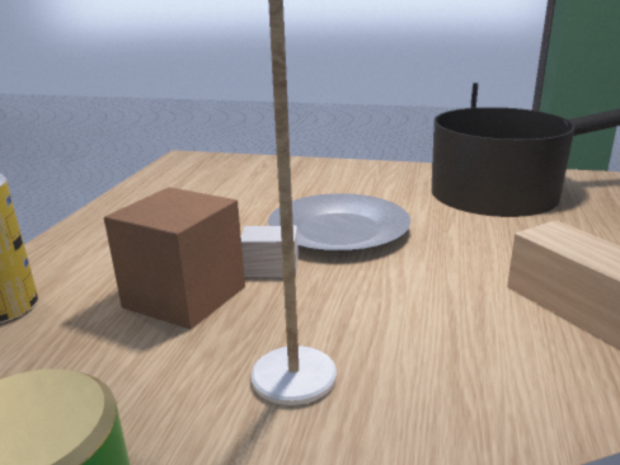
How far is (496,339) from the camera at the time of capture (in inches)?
17.98

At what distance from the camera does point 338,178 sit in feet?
2.705

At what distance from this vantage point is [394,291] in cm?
53.1

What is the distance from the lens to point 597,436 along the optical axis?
358mm

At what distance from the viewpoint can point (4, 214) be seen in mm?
477

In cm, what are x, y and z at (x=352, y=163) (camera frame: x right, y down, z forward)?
(6.6, -10.7, 88.8)

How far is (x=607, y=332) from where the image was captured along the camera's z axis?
0.445 meters

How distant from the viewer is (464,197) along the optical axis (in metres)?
0.694

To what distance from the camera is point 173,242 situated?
451mm

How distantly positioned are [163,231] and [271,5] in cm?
20.8

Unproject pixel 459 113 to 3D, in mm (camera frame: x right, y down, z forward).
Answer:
(205, -163, 786)

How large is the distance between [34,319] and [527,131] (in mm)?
642
